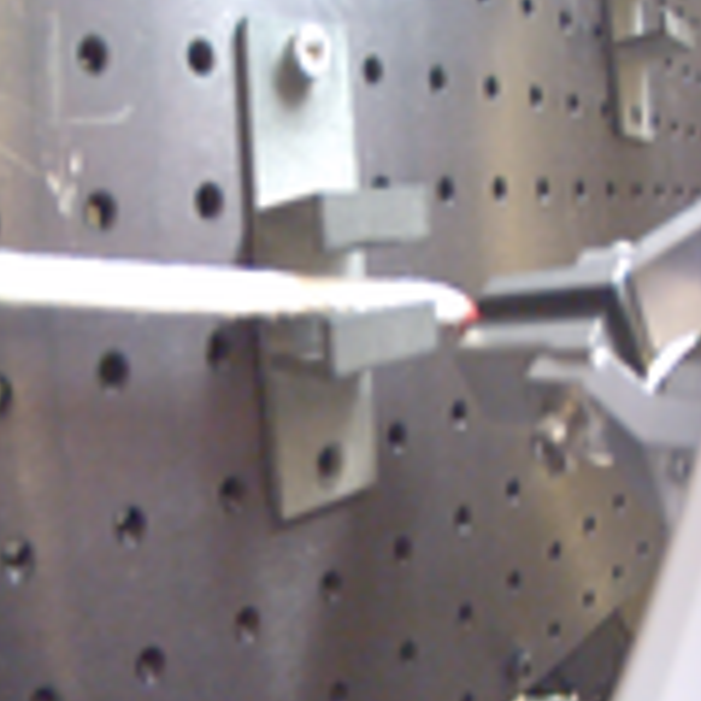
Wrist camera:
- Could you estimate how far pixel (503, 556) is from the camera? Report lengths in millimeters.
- 198 mm
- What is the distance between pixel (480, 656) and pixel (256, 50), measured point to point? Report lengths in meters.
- 0.155 m
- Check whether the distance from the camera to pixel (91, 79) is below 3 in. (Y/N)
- N
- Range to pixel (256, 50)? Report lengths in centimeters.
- 13.3 cm
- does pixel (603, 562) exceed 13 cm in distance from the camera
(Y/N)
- Y
